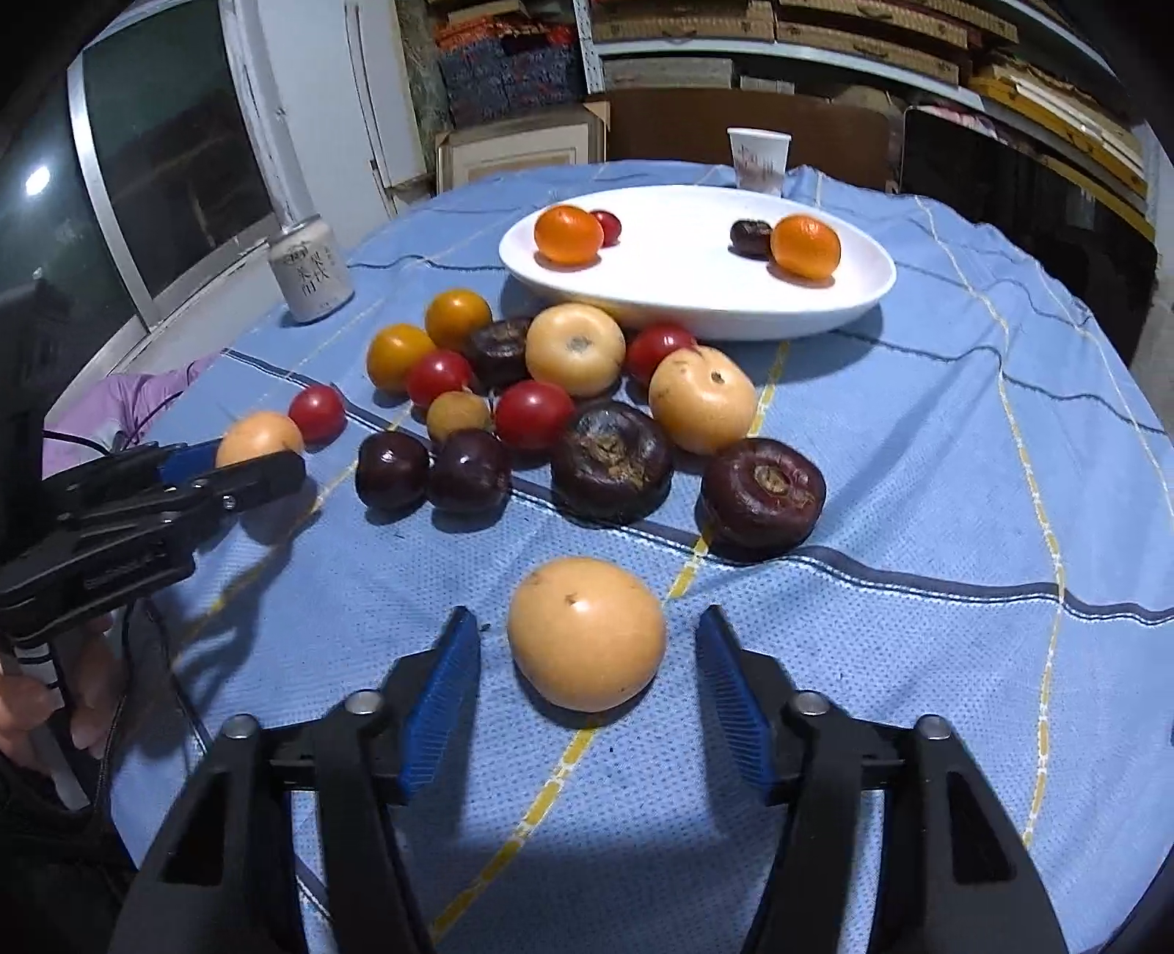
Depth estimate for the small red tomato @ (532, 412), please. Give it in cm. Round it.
It's about 16 cm away.
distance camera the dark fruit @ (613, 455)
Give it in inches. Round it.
Its depth is about 6 in.
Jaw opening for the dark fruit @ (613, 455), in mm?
That'd be about 42 mm.
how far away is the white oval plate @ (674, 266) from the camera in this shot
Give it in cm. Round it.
Depth: 27 cm.
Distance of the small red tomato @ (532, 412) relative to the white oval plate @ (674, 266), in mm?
Roughly 177 mm in a straight line.
